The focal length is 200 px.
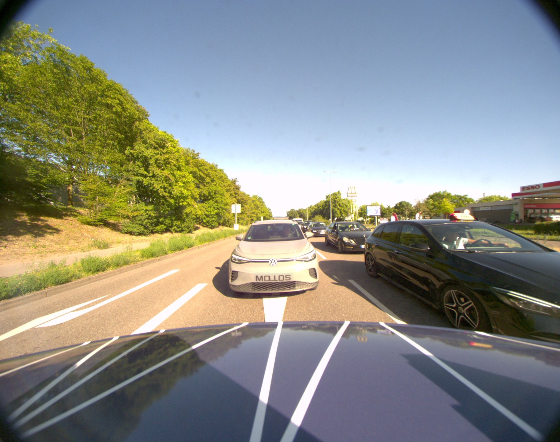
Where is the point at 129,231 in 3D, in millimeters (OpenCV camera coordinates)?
(-10655, 560, 13804)

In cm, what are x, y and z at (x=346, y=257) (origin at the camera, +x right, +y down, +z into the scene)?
(290, 152, 878)

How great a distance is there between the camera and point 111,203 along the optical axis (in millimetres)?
13084

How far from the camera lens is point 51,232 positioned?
34.2 feet

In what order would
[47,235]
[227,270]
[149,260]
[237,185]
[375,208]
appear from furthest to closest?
[375,208] > [237,185] > [47,235] > [149,260] > [227,270]

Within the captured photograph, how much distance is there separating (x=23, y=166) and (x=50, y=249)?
5.64 meters

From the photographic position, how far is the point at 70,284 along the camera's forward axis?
5244 millimetres

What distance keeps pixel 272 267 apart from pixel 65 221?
621 inches

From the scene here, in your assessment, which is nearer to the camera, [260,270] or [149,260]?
[260,270]

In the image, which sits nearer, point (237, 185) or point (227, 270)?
point (227, 270)

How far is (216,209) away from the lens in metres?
29.6

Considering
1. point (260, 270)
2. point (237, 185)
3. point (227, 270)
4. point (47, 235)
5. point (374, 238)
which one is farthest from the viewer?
point (237, 185)

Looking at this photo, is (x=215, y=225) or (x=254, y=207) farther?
(x=254, y=207)

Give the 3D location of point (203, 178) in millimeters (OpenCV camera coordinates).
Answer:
(-13222, -7581, 33328)

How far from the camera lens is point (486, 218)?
1546 inches

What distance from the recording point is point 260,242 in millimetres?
4774

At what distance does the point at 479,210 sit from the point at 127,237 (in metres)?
59.8

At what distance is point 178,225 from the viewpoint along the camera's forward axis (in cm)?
1923

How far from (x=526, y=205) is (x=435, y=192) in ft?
105

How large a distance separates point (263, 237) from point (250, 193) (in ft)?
250

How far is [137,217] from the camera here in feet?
48.7

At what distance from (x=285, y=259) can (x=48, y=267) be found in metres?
7.74

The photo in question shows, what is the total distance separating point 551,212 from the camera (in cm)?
3482
